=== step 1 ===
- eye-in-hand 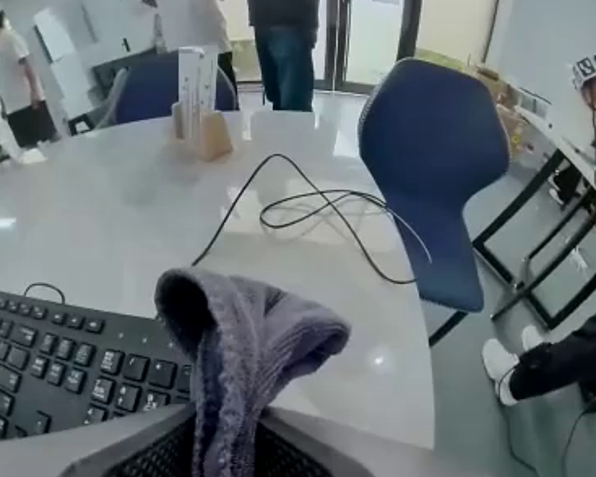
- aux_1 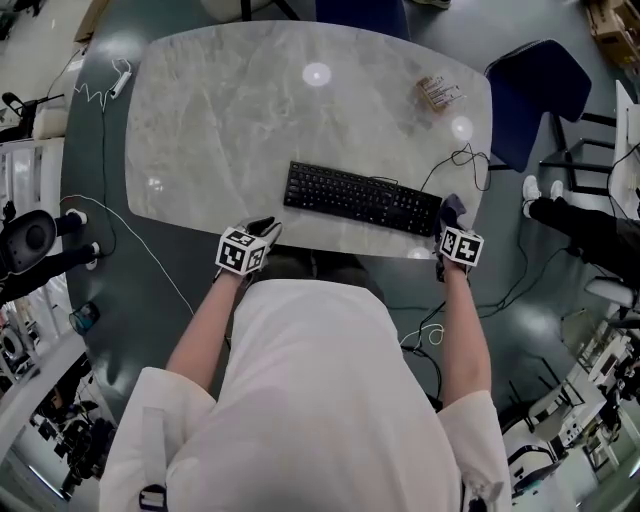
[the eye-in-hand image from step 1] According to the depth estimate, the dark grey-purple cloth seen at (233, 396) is 7.1 centimeters from the camera.
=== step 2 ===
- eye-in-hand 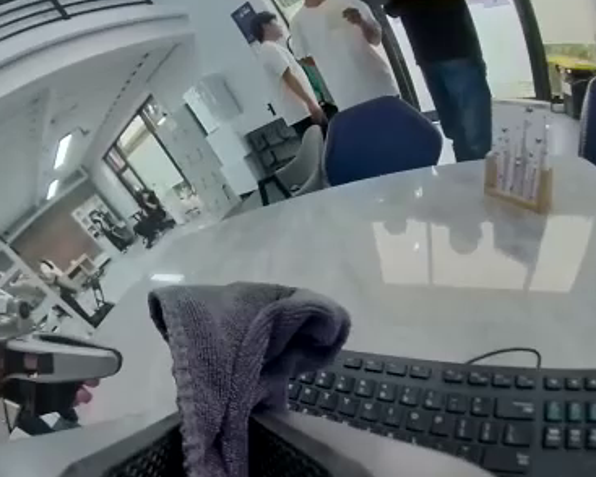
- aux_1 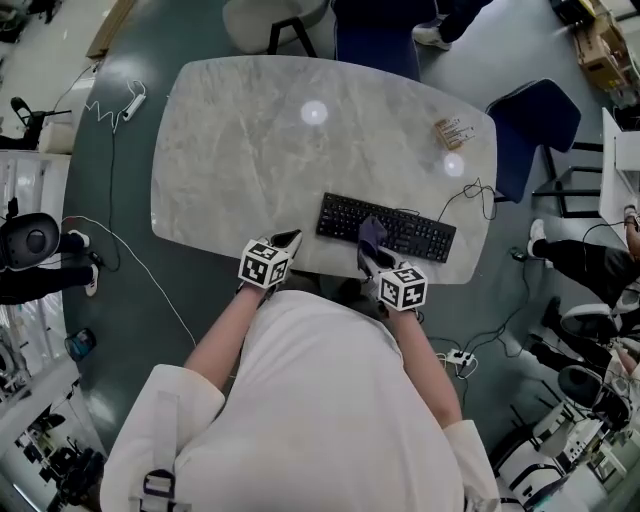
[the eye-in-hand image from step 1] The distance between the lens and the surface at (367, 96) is 311.7 centimeters.
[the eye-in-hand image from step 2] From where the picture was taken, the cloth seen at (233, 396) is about 7.2 centimeters away.
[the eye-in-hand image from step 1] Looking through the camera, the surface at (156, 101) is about 75.4 centimeters away.
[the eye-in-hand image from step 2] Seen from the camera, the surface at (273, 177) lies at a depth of 139.5 centimeters.
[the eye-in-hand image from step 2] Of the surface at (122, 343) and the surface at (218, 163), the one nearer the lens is the surface at (122, 343).
